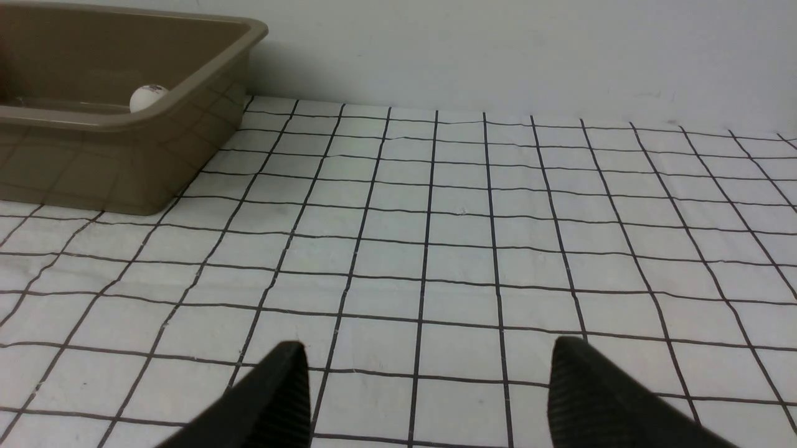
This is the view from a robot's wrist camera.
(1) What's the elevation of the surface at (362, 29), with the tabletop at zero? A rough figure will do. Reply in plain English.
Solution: Its height is 3 inches.
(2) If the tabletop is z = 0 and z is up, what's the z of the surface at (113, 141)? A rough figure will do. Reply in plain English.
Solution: It's 3 inches up.
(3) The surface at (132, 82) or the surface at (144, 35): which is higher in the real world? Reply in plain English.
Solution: The surface at (144, 35) is higher.
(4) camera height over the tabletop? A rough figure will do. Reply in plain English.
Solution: The camera is at 9 inches.
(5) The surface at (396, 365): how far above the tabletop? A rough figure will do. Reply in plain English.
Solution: Its height is 0 inches.
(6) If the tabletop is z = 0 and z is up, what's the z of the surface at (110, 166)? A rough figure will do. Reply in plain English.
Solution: It's 2 inches up.
